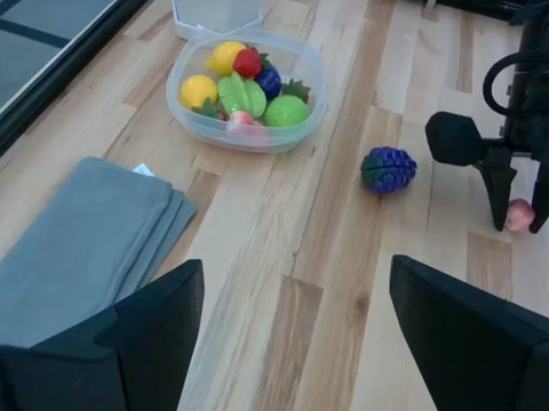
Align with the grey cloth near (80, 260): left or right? left
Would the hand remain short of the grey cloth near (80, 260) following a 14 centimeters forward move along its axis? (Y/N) Y
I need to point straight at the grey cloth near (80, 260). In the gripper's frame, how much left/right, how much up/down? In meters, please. 0.170 meters to the left and 0.099 meters down
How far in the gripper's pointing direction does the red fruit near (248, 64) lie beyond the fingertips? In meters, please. 0.348 meters
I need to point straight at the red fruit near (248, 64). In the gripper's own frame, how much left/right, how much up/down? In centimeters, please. 2.5 centimeters to the left and 6.7 centimeters up
